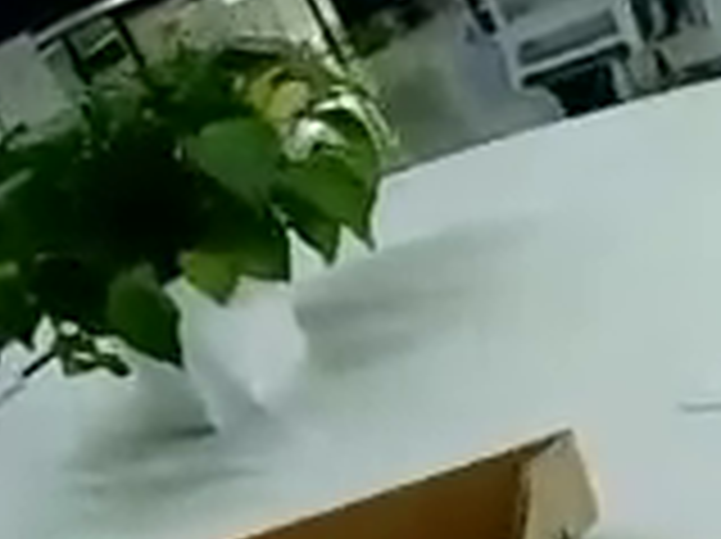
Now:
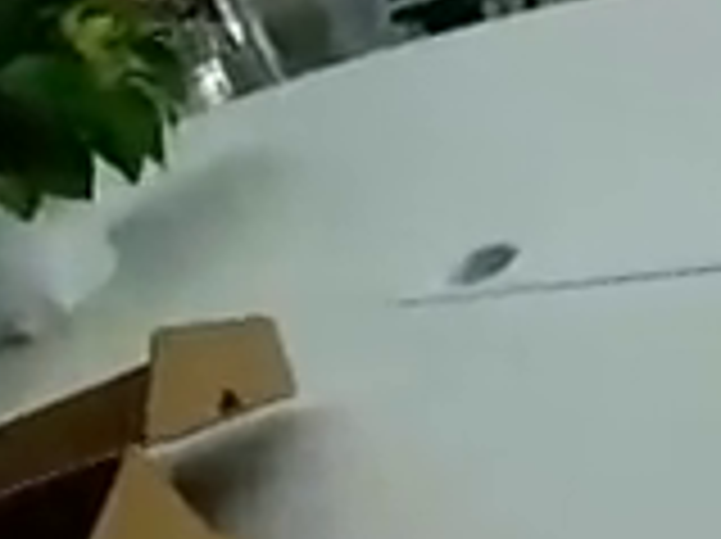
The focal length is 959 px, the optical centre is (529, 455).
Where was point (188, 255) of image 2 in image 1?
[393, 344]
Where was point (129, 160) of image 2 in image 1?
[324, 240]
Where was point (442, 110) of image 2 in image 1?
[656, 188]
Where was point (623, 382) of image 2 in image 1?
out of view
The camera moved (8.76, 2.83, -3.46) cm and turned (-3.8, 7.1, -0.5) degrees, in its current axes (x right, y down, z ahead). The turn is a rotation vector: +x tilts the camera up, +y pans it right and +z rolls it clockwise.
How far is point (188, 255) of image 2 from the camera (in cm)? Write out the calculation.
Match in image 1: (393, 344)
Lens distortion: too large to triangulate
Depth ≈ 74.0 cm
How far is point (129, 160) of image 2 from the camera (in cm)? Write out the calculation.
Match in image 1: (324, 240)
Lens distortion: too large to triangulate
Depth ≈ 73.3 cm
